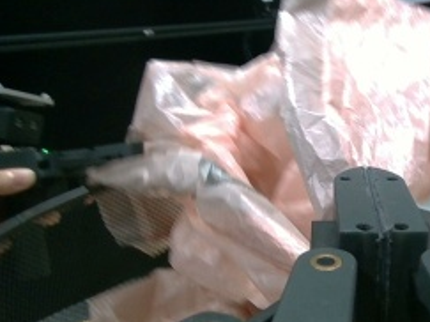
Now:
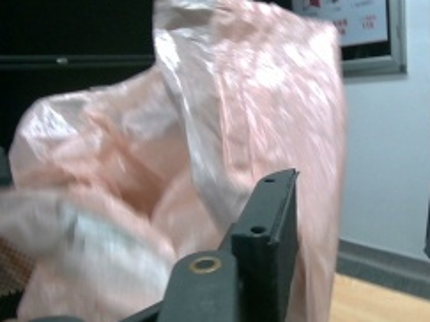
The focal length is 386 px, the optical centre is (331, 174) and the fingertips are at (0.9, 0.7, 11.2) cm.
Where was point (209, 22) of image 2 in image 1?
[328, 5]
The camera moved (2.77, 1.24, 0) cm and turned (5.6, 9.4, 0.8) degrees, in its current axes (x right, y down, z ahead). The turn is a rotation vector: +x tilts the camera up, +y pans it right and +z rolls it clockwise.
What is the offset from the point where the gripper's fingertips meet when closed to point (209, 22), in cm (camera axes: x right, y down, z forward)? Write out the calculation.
Same point in image 1: (328, 5)
Lens distortion: small
Without the rotation = (328, 5) rotated by (-5.6, -9.4, -0.8) degrees = (263, 47)
Shift in x = 263 - 209 = 54 px
Pixels from centre = 263 - 331 = -68 px
Depth = (focal length * move right - pixels from centre * move ahead) / shift = (386 * 2.77 - (-68) * 0) / 54 = (1069.22 - 0) / 54 = 1069.22 / 54 = 19.8 cm
Right of the camera = (x - centre x) * depth / focal length = (209 - 331) * 19.8 / 386 = -6.3 cm
Down from the camera = (y - centre y) * depth / focal length = (22 - 174) * 19.8 / 386 = -7.8 cm
From the fingertips = (right, down, depth) - fingertips = (-6.3, -7.8, 19.8) - (0.9, 0.7, 11.2) = (-7.2, -8.5, 8.6) cm
If I closed now, would that point be between the fingertips? no
